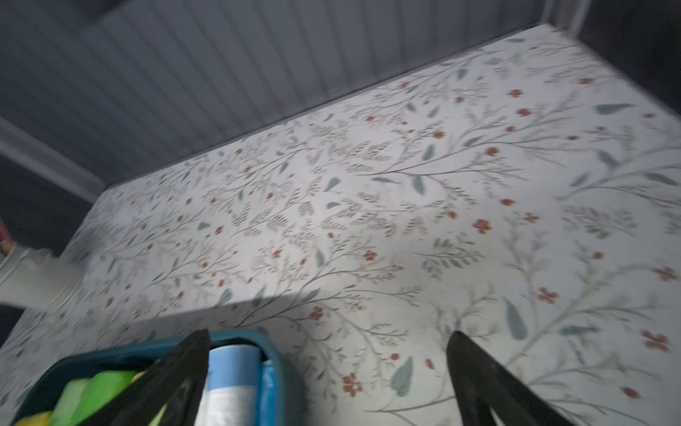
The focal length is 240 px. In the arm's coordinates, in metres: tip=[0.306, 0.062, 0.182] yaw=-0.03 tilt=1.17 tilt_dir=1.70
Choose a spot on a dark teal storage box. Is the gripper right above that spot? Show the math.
Dark teal storage box: pixel (131, 357)
Where the gripper would land: (396, 385)
Error right in the picture ≈ -0.288 m
Error up in the picture ≈ 0.026 m
Picture right, in the arm's axes = (cos(yaw), sin(yaw)) = (cos(-0.03), sin(-0.03)) = (1.000, -0.030)
Picture up, in the arm's axes = (-sin(yaw), cos(yaw)) = (0.030, 1.000)
Move = error right × picture right + error up × picture up = -0.288 × (1.000, -0.030) + 0.026 × (0.030, 1.000) = (-0.287, 0.035) m
New position = tip + move = (0.306, 0.062) + (-0.287, 0.035) = (0.019, 0.097) m
Length of the move = √((-0.287)² + 0.035²) = 0.289 m
Lined up (within 0.02 m)? 0.289 ≥ 0.02, so no
